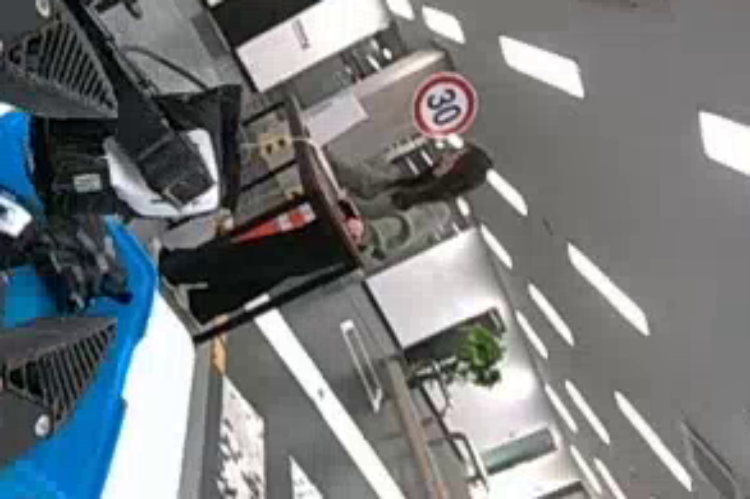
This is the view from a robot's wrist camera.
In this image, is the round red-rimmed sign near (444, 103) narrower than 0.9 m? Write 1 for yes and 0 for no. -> 1
